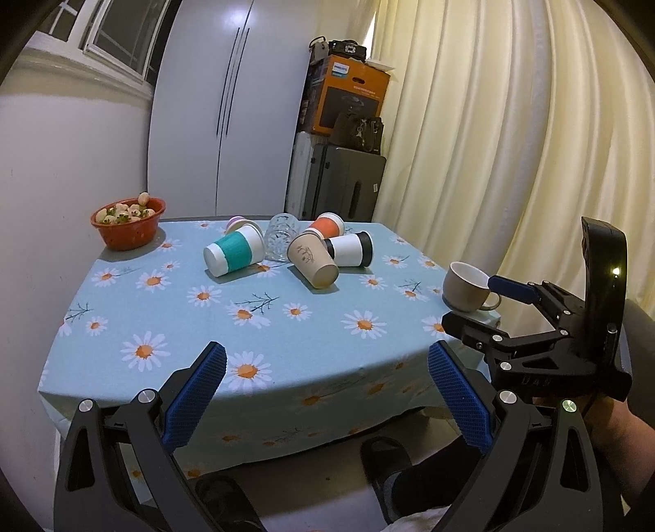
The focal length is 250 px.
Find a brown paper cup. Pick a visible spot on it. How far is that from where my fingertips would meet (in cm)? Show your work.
Where the fingertips would meet: pixel (328, 339), depth ≈ 13.1 cm
Brown paper cup: pixel (308, 253), depth ≈ 42.1 cm
Ahead = object depth − fingertip depth = 42.1 − 13.1 = 29.0 cm
Right of the fingertips ≈ -3.4 cm
Down from the fingertips ≈ -6.7 cm
Distance = √(ahead² + right² + down²) = √(29.0² + (-3.4)² + (-6.7)²) = 30.0 cm
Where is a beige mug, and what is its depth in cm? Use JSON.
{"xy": [467, 290], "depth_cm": 41.1}
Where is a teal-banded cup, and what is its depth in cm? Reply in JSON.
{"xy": [240, 248], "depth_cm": 39.5}
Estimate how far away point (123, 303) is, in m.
0.28
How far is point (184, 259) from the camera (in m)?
0.42
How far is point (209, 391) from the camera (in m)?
0.09
